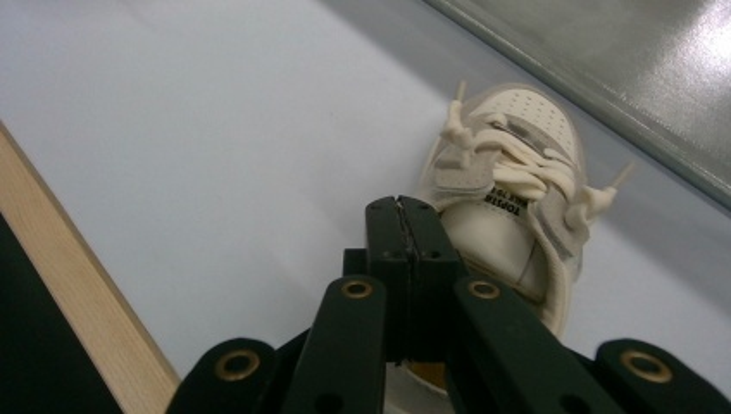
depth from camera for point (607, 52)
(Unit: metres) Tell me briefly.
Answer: From the lens, point (607, 52) is about 0.25 m away.
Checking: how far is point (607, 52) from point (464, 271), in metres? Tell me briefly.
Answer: Straight-line distance, point (607, 52) to point (464, 271): 0.25 m.
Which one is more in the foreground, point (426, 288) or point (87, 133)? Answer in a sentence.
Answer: Looking at point (426, 288) and point (87, 133), what sits nearer the lens is point (426, 288).
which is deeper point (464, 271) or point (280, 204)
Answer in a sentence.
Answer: Comparing how far point (464, 271) and point (280, 204) are from the camera, the farther is point (280, 204).
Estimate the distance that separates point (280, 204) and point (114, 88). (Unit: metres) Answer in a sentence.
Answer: Point (114, 88) lies at a distance from point (280, 204) of about 0.12 m.
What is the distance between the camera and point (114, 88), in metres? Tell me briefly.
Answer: The camera depth at point (114, 88) is 0.21 m.
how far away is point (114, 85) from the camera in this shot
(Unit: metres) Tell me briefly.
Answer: Point (114, 85) is at a depth of 0.21 m.
